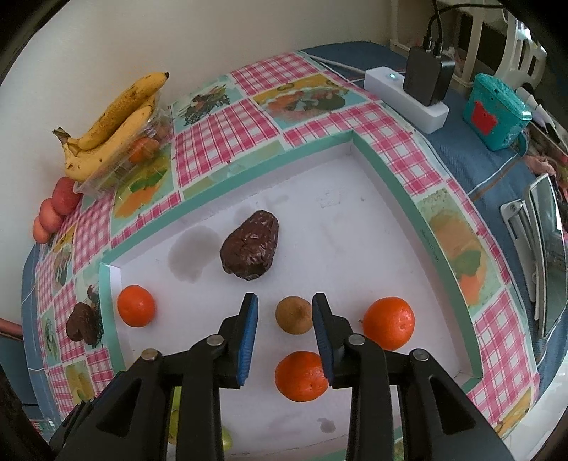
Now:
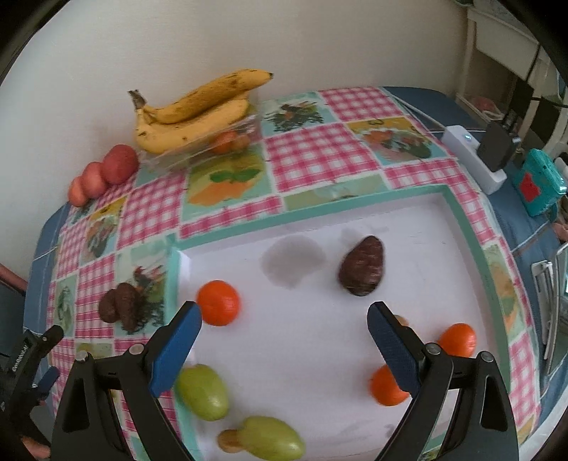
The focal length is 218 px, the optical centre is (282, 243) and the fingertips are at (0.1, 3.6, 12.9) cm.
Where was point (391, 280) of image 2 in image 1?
[294, 256]
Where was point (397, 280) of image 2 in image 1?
[302, 255]
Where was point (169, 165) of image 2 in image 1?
[96, 187]
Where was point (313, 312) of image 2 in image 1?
[214, 303]
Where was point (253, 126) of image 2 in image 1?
[153, 129]
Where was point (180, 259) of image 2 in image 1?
[109, 273]
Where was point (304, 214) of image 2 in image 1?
[193, 203]
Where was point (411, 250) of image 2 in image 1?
[318, 216]
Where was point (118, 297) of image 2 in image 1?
[75, 318]
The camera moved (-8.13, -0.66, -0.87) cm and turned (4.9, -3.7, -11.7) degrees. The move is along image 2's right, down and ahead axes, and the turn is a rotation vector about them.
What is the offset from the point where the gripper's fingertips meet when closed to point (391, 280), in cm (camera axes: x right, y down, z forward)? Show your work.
Match in image 1: (294, 256)
Lens distortion: too large to triangulate
Depth ≈ 17.6 cm
Right of the camera ≈ 9.7 cm
Down from the camera ≈ 3.3 cm
Offset = (right, down, depth) − fingertips = (9.7, 3.3, 17.6) − (0.1, 3.6, 12.9) = (9.6, -0.3, 4.7) cm
Would closing now pinch that exact spot? no
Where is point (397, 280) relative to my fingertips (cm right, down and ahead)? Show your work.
Match in image 1: (302, 255)
Lens distortion: too large to triangulate
Depth ≈ 17.5 cm
Right of the camera ≈ 10.3 cm
Down from the camera ≈ 3.3 cm
Offset = (right, down, depth) − fingertips = (10.3, 3.3, 17.5) − (0.1, 3.6, 12.9) = (10.2, -0.3, 4.6) cm
Would closing now pinch that exact spot? no
